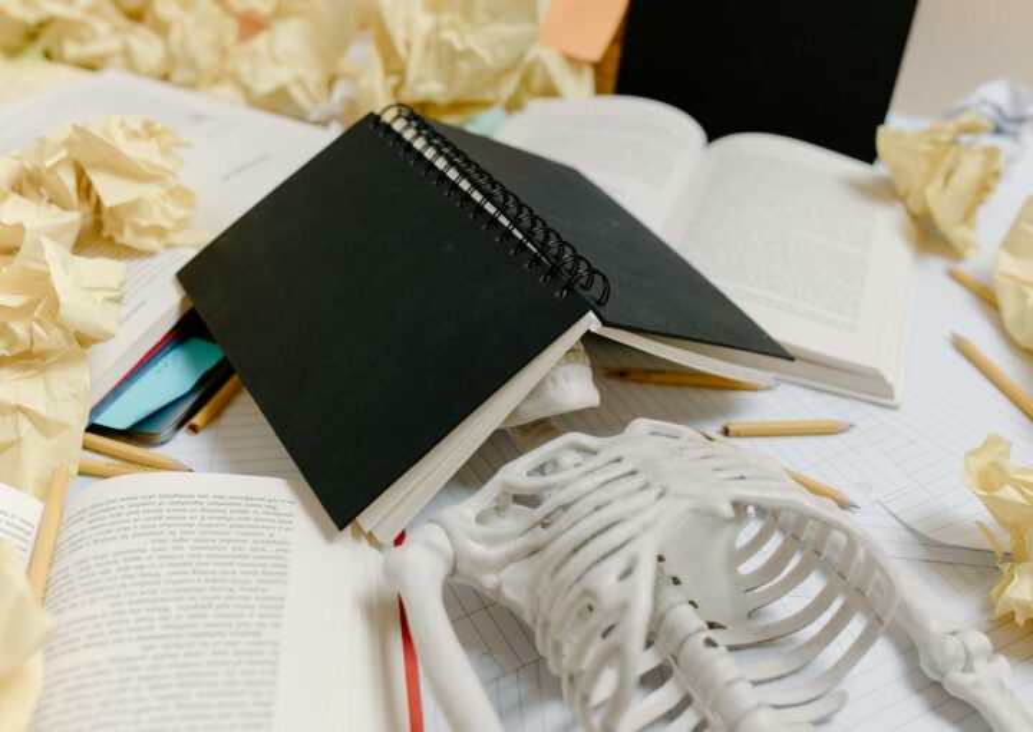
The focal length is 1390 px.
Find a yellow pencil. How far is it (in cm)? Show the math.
Location: (680, 379)
Opposite edges: (603, 372), (766, 386)
Size in the image = sqrt((766 - 603)^2 + (386 - 372)^2) = 164 px
True size ≈ 9.6 cm
Depth = focal length * true size / size in the image = 1390 * 9.6 / 164 = 81.4 cm
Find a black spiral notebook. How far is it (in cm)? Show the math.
Location: (434, 305)
Opposite edges: (214, 335), (687, 266)
Size in the image = sqrt((687 - 214)^2 + (335 - 266)^2) = 478 px
True size ≈ 25.3 cm
Depth = focal length * true size / size in the image = 1390 * 25.3 / 478 = 73.6 cm
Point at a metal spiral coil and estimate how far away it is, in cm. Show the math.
Location: (489, 203)
Opposite edges: (383, 111), (604, 300)
Size in the image = sqrt((604 - 383)^2 + (300 - 111)^2) = 291 px
True size ≈ 15.6 cm
Depth = focal length * true size / size in the image = 1390 * 15.6 / 291 = 74.5 cm
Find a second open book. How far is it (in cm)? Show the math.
Location: (755, 231)
Opposite edges: (543, 99), (904, 332)
Size in the image = sqrt((904 - 543)^2 + (332 - 99)^2) = 430 px
True size ≈ 28.8 cm
Depth = focal length * true size / size in the image = 1390 * 28.8 / 430 = 93.1 cm
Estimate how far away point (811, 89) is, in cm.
104.5
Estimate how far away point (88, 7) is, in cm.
101.0
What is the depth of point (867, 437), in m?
0.798
